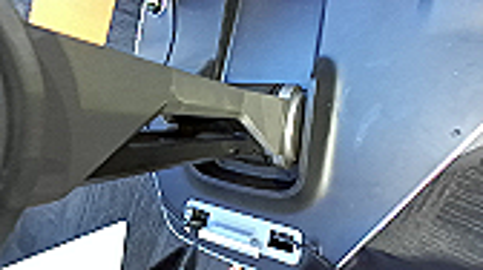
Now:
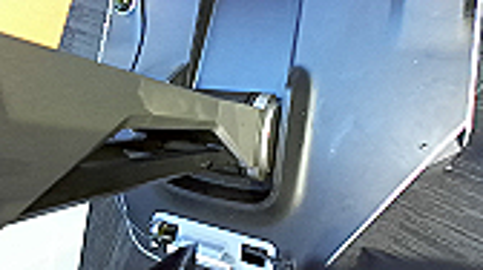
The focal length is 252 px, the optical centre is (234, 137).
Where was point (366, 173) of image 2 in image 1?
[394, 162]
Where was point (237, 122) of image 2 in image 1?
[262, 111]
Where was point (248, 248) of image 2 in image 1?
[276, 234]
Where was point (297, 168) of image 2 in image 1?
[323, 157]
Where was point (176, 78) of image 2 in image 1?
[205, 72]
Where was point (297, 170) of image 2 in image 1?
[323, 159]
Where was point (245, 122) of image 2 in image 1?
[270, 111]
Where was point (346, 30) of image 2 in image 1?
[373, 18]
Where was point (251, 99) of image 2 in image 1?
[276, 90]
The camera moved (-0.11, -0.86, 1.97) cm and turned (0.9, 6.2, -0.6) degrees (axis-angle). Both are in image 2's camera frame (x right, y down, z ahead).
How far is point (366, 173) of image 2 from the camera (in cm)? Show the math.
Match in image 1: (394, 162)
Lens distortion: small
Without the rotation = (394, 162) rotated by (-0.9, -6.2, 0.6) degrees = (358, 166)
Disparity in x = 358 - 366 = -8 px, too small to triangulate
Depth by eye ≈ 34.1 cm
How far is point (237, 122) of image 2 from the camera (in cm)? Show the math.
Match in image 1: (262, 111)
Lens distortion: small
Without the rotation = (262, 111) rotated by (-0.9, -6.2, 0.6) degrees = (235, 115)
Disparity in y = 115 - 122 = -7 px, too small to triangulate
Depth by eye ≈ 26.9 cm
